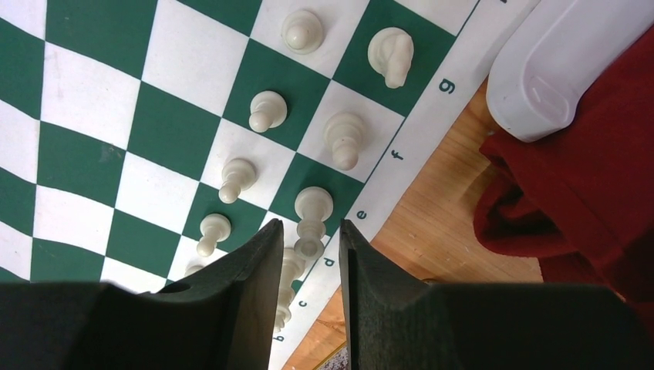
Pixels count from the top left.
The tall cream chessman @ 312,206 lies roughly 0.014m from the fingertips.
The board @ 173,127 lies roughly 0.078m from the fingertips.
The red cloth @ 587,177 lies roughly 0.103m from the fingertips.
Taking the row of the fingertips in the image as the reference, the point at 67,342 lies below it.
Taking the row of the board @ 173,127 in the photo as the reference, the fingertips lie below it.
